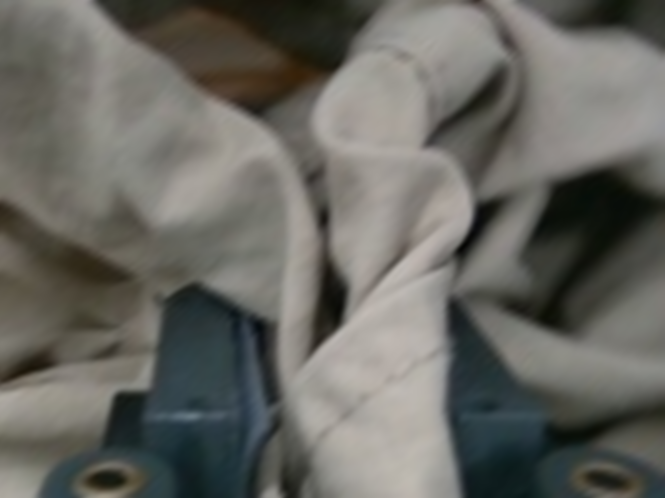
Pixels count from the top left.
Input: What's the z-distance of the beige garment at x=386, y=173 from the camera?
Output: about 3.4 in
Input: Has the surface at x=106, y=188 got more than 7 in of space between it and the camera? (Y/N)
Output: N
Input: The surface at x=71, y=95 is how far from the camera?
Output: about 3.6 in
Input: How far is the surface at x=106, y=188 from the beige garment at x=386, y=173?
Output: about 1.2 in
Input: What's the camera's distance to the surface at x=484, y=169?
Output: about 4.2 in
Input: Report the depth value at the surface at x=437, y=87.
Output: about 3.7 in
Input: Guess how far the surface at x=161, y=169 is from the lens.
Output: about 3.6 in
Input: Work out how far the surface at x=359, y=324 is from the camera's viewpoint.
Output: about 3.1 in
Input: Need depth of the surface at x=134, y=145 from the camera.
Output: about 3.5 in
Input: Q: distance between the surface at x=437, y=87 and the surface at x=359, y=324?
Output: about 1.2 in
